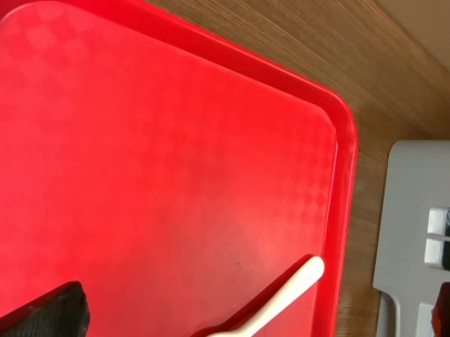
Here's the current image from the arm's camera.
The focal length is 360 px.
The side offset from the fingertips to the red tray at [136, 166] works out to 8.1 cm to the left.
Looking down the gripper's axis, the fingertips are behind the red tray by 13.7 cm.
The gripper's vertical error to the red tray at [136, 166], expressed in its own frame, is 2.5 cm down.
